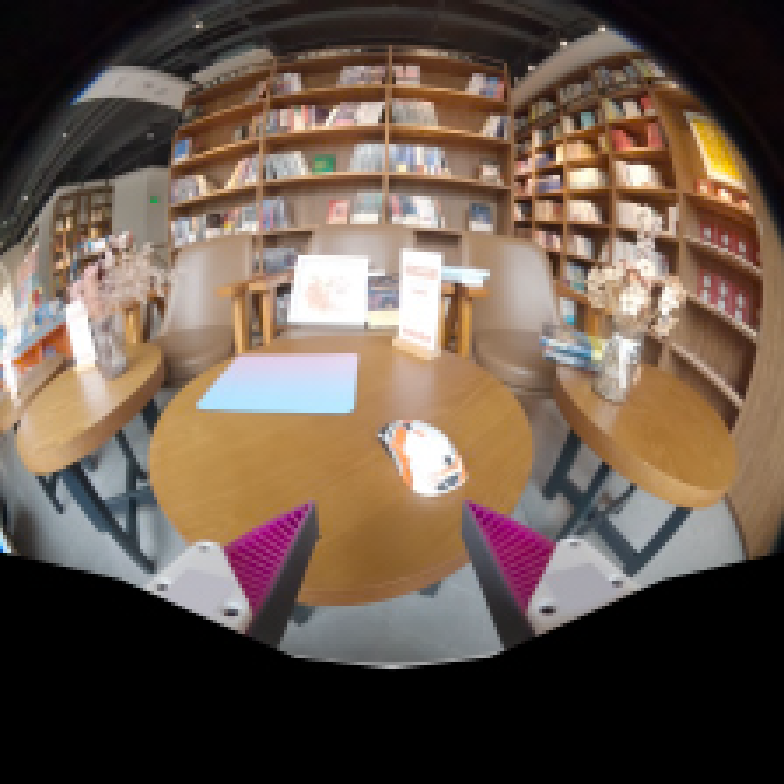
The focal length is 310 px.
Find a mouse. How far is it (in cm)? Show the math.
Position in the image: (425, 460)
Opposite edges: (398, 472), (447, 439)
Apparent size = √((447 − 398)² + (472 − 439)²) = 59 px
Actual size ≈ 6.6 cm
Depth = focal length × actual size / apparent size = 310 × 6.6 / 59 = 34.7 cm
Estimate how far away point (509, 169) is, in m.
1.587
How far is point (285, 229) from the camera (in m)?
1.784
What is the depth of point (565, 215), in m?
2.351
